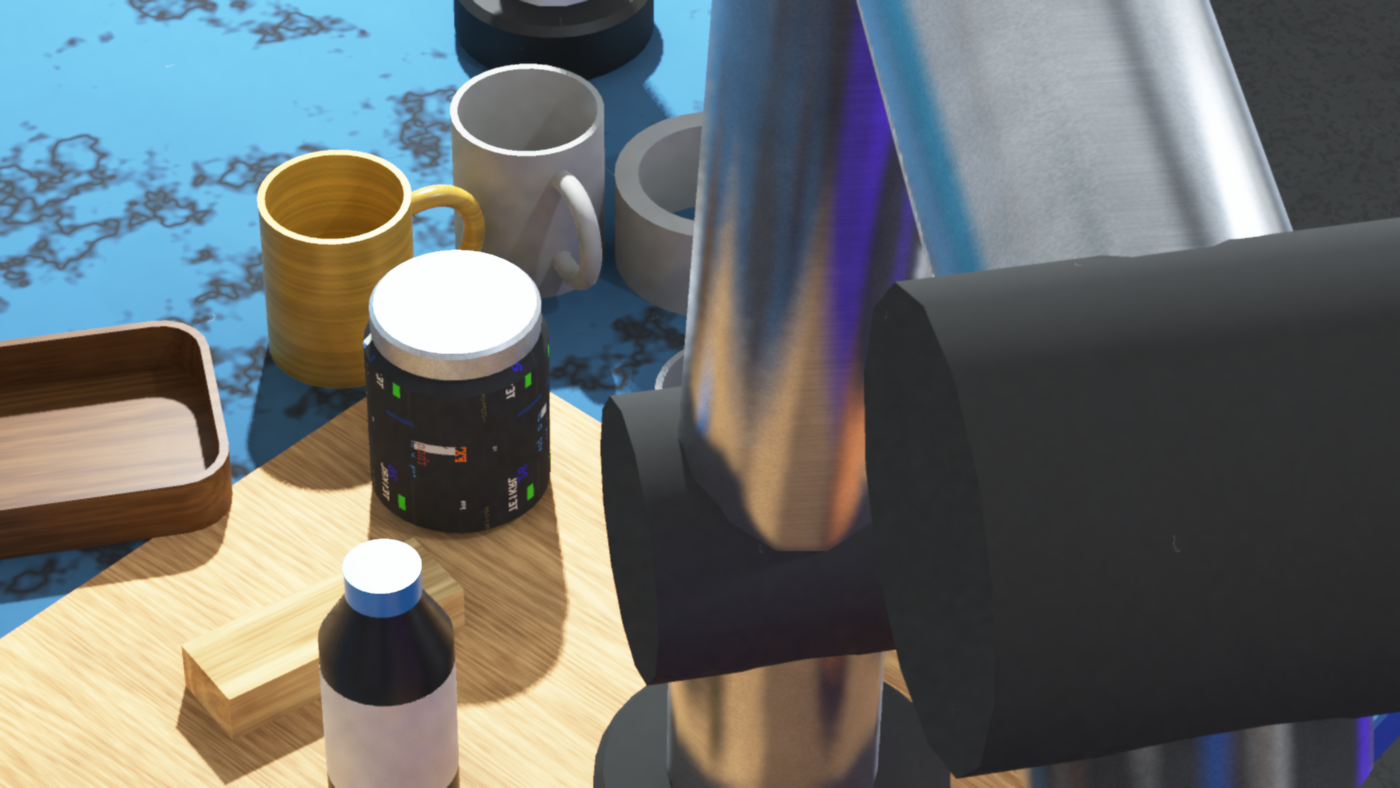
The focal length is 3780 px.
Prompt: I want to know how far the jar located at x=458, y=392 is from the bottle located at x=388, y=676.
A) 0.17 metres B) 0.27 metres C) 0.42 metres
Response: A

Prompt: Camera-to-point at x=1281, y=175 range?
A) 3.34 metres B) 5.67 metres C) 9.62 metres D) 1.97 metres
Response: A

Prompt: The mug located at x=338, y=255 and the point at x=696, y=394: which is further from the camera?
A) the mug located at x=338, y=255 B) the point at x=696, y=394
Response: A

